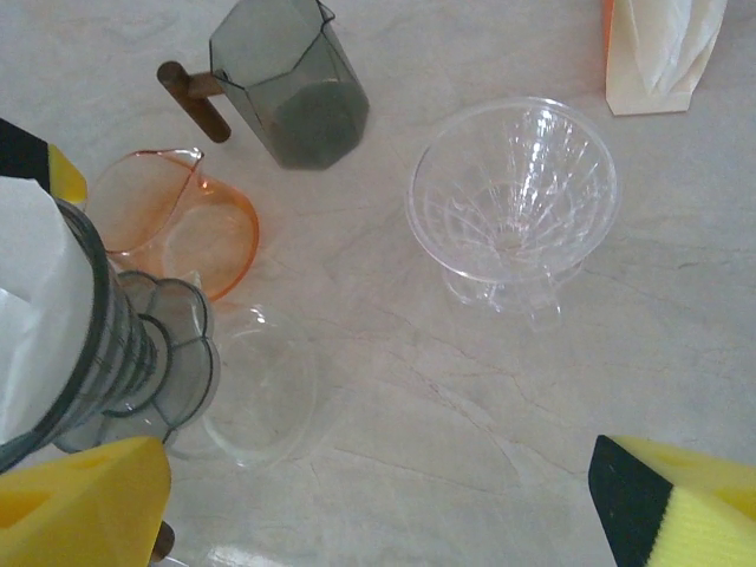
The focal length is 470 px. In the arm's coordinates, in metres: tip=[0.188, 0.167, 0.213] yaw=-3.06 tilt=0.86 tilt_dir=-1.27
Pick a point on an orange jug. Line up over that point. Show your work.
Orange jug: pixel (177, 225)
Where the gripper would land: (463, 464)
Offset right in the image ~ -0.224 m
Offset up in the image ~ 0.192 m
Image right, in the arm's axes = (cos(yaw), sin(yaw)) = (cos(-3.06), sin(-3.06)) = (-0.997, -0.082)
Image up, in the arm's axes = (-sin(yaw), cos(yaw)) = (0.082, -0.997)
Move = offset right * image right + offset up * image up = -0.224 * (-0.997, -0.082) + 0.192 * (0.082, -0.997) = (0.239, -0.173) m
Goal = tip + move = (0.188, 0.167) + (0.239, -0.173) = (0.427, -0.006) m
Length of the move = sqrt(0.239**2 + (-0.173)**2) = 0.295 m
Lined up to begin with (within 0.02 m)? 0.295 >= 0.02, so no
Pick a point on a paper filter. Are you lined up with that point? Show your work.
Paper filter: pixel (30, 319)
Where the gripper would land: (463, 464)
Offset right in the image ~ -0.105 m
Offset up in the image ~ 0.040 m
Image right, in the arm's axes = (cos(yaw), sin(yaw)) = (cos(-3.06), sin(-3.06)) = (-0.997, -0.082)
Image up, in the arm's axes = (-sin(yaw), cos(yaw)) = (0.082, -0.997)
Move = offset right * image right + offset up * image up = -0.105 * (-0.997, -0.082) + 0.040 * (0.082, -0.997) = (0.108, -0.031) m
Goal = tip + move = (0.188, 0.167) + (0.108, -0.031) = (0.296, 0.136) m
Length of the move = sqrt(0.108**2 + (-0.031)**2) = 0.112 m
Lined up (within 0.02 m)? 0.112 >= 0.02, so no
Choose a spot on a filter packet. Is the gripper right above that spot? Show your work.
Filter packet: pixel (662, 47)
Where the gripper would land: (463, 464)
Offset right in the image ~ 0.144 m
Offset up in the image ~ 0.238 m
Image right, in the arm's axes = (cos(yaw), sin(yaw)) = (cos(-3.06), sin(-3.06)) = (-0.997, -0.082)
Image up, in the arm's axes = (-sin(yaw), cos(yaw)) = (0.082, -0.997)
Move = offset right * image right + offset up * image up = 0.144 * (-0.997, -0.082) + 0.238 * (0.082, -0.997) = (-0.124, -0.249) m
Goal = tip + move = (0.188, 0.167) + (-0.124, -0.249) = (0.064, -0.082) m
Length of the move = sqrt((-0.124)**2 + (-0.249)**2) = 0.278 m
Lined up (within 0.02 m)? 0.278 >= 0.02, so no
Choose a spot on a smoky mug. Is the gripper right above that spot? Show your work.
Smoky mug: pixel (289, 89)
Where the gripper would land: (463, 464)
Offset right in the image ~ -0.085 m
Offset up in the image ~ 0.225 m
Image right, in the arm's axes = (cos(yaw), sin(yaw)) = (cos(-3.06), sin(-3.06)) = (-0.997, -0.082)
Image up, in the arm's axes = (-sin(yaw), cos(yaw)) = (0.082, -0.997)
Move = offset right * image right + offset up * image up = -0.085 * (-0.997, -0.082) + 0.225 * (0.082, -0.997) = (0.103, -0.217) m
Goal = tip + move = (0.188, 0.167) + (0.103, -0.217) = (0.291, -0.050) m
Length of the move = sqrt(0.103**2 + (-0.217)**2) = 0.240 m
Lined up (within 0.02 m)? 0.240 >= 0.02, so no
